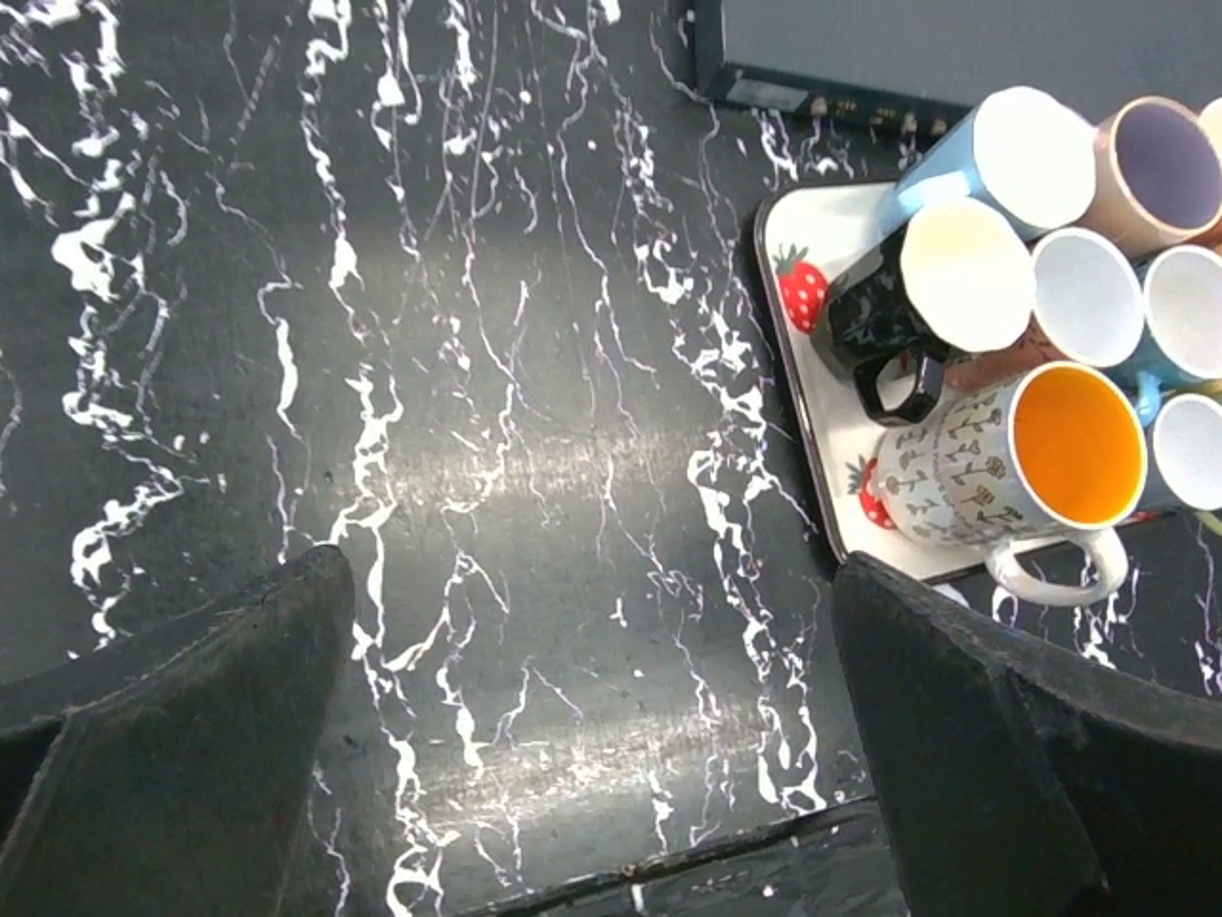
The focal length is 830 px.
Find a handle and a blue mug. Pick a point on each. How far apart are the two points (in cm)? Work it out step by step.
Handle: at (1098, 543), depth ~ 42.0 cm
Blue mug: at (1014, 161), depth ~ 44.7 cm
Difference in the image plane ~ 20.8 cm
Depth difference = 44.7 - 42.0 = 2.7 cm
Total distance = sqrt(difference in the image plane**2 + depth difference**2) = sqrt(20.8**2 + 2.7**2) = 21.0 cm
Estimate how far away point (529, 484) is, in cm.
45.8
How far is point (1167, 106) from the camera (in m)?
0.48
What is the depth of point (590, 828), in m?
0.43
